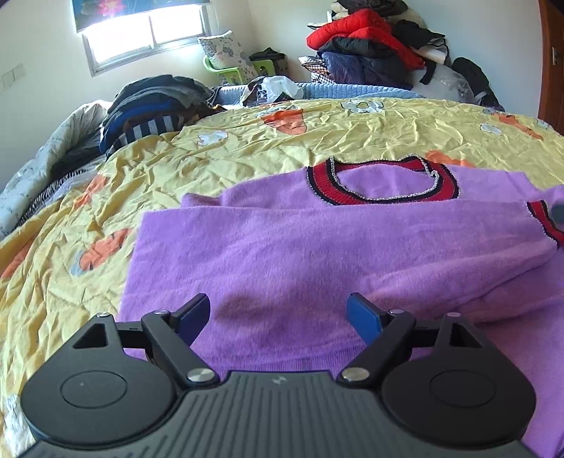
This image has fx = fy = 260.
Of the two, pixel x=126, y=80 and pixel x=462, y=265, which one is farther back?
Pixel x=126, y=80.
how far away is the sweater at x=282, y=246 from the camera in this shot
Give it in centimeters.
19 centimeters.
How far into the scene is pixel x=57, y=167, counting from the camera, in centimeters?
60 centimeters.
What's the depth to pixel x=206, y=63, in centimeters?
167 centimeters.
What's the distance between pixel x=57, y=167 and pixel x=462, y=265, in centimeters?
97 centimeters.
